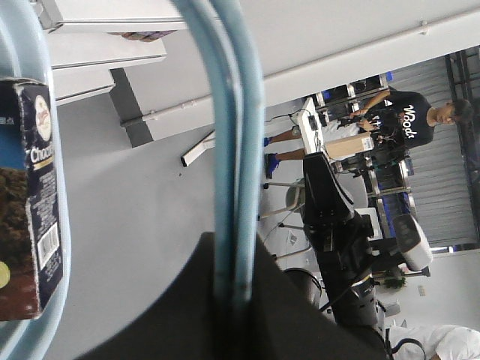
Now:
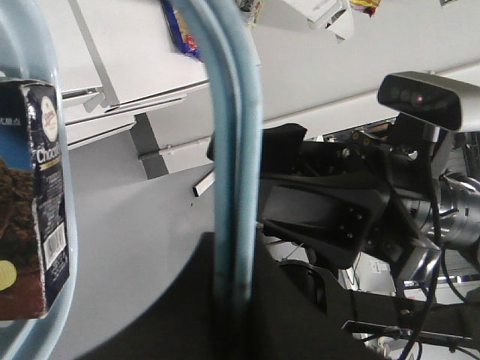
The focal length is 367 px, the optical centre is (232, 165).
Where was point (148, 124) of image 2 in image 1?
[128, 86]
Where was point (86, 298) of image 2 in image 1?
hidden
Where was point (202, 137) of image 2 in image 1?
[186, 101]
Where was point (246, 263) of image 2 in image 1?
moved
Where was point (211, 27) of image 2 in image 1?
moved
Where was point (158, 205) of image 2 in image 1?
[144, 174]
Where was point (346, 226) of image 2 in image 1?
moved
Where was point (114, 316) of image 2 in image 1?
[99, 285]
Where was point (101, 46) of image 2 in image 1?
out of view
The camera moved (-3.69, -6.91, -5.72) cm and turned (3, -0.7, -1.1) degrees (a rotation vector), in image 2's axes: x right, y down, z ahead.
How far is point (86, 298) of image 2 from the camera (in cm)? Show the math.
Match in image 1: hidden, so can't triangulate
Depth by eye ~ 129.0 cm
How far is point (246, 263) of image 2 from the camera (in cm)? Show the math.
Match in image 1: it moved, so can't triangulate
Depth by eye ~ 9.2 cm
